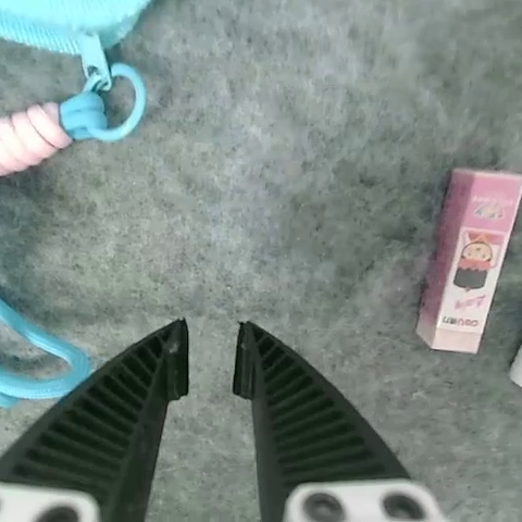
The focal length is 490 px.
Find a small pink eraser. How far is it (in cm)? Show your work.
Position in the image: (481, 201)
Edge pixels: (445, 349), (489, 171)
Apparent span = sqrt((489 - 445)**2 + (349 - 171)**2) = 183 px
Actual span ~ 6.0 cm
Distance = focal length * actual span / apparent span = 490 * 6.0 / 183 = 16.1 cm
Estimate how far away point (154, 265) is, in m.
0.168
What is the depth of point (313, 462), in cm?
8.6
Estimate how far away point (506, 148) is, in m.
0.162
